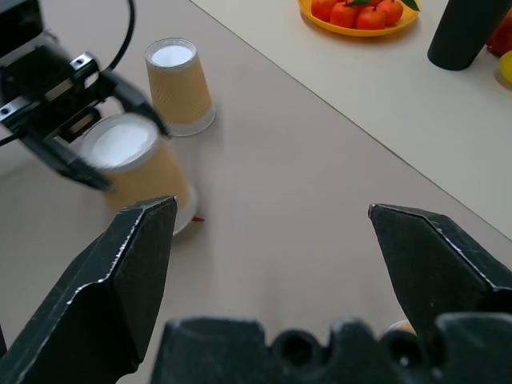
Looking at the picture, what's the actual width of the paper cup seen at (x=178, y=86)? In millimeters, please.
60 millimeters
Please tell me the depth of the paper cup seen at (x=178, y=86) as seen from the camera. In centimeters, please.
32.0 centimeters
